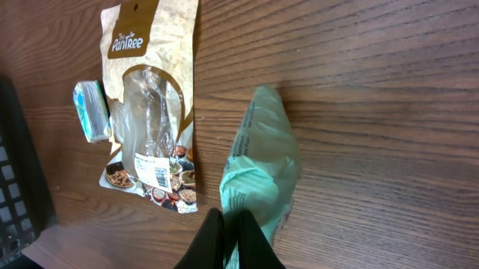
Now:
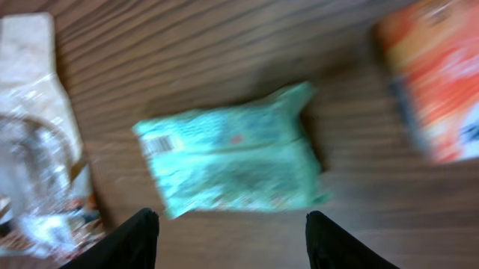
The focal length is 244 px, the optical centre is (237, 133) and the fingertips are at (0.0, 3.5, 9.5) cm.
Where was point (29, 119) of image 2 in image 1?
[161, 74]
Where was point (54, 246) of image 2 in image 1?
[152, 187]
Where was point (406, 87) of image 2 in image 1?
out of view
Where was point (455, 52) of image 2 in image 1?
out of view
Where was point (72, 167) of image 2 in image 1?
[182, 120]
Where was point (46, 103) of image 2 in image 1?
[177, 62]
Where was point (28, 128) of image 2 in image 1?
[158, 81]
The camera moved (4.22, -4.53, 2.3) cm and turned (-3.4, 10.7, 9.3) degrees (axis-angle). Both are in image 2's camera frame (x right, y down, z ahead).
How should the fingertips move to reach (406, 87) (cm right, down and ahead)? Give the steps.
In image 1: out of view, so can't triangulate
Estimated depth ≈ 10.9 cm
Right of the camera ≈ 7.7 cm
Down from the camera ≈ -2.1 cm
Offset = (right, down, depth) − fingertips = (7.7, -2.1, 10.9) − (0.0, 3.5, 9.5) = (7.7, -5.6, 1.4) cm
Would closing now pinch that exact spot? no
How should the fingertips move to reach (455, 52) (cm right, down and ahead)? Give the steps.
In image 1: out of view, so can't triangulate
Estimated depth ≈ 9.6 cm
Right of the camera = (x − centre x) × depth ÷ focal length = (455 − 237) × 9.6 ÷ 244 = 8.6 cm
Down from the camera = (y − centre y) × depth ÷ focal length = (52 − 133) × 9.6 ÷ 244 = -3.2 cm
Offset = (right, down, depth) − fingertips = (8.6, -3.2, 9.6) − (0.0, 3.5, 9.5) = (8.6, -6.7, 0.1) cm
Would closing now pinch that exact spot? no
